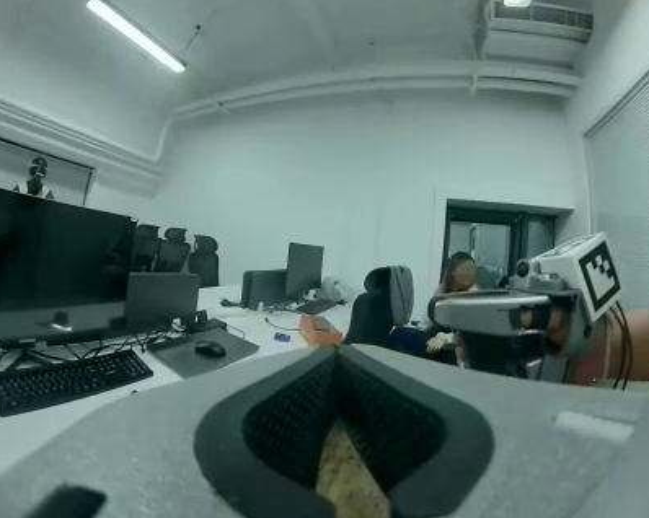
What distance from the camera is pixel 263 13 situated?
1.764 m

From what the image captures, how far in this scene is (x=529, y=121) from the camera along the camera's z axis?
1.718 m

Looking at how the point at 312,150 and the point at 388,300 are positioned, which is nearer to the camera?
the point at 388,300

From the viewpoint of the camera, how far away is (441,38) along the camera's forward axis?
1782mm

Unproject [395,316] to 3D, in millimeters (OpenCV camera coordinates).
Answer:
(398, 334, 1360)

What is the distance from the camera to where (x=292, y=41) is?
2.148 metres

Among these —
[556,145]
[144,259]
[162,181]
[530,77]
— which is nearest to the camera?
[530,77]

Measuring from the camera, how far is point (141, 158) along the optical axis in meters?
2.839

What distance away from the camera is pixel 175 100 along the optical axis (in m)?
3.128

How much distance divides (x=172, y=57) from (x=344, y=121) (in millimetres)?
1953

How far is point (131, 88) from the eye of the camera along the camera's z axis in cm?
249.5

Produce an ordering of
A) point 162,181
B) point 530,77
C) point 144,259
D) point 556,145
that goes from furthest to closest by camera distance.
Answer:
point 162,181, point 144,259, point 556,145, point 530,77

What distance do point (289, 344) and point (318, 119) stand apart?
8.048 feet

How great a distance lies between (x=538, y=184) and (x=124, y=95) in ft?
16.727

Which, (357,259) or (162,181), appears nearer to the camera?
(357,259)

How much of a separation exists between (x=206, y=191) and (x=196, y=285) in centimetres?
252.9

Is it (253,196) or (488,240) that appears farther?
(253,196)

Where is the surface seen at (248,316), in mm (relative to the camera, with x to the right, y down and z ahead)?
(-447, 347, 1429)

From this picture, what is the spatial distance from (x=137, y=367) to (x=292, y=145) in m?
2.620

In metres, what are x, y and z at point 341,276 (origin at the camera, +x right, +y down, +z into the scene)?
(0.166, 0.169, 2.400)

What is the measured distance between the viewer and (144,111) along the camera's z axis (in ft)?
9.293

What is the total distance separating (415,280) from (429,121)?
5.211 ft

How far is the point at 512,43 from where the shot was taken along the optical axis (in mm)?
1295
